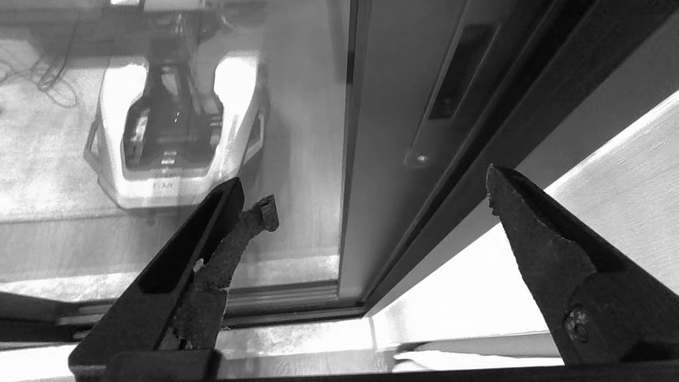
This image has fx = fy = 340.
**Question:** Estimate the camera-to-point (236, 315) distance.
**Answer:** around 106.5 centimeters

